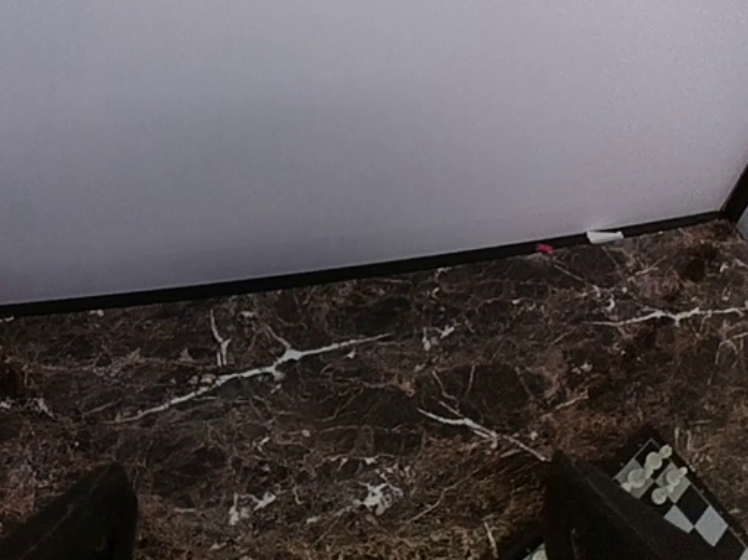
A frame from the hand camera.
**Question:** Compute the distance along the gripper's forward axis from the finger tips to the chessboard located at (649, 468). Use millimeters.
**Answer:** Something like 181 millimeters.

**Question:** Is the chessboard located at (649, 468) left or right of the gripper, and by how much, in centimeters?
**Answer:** 29.2 centimeters to the right, more or less.

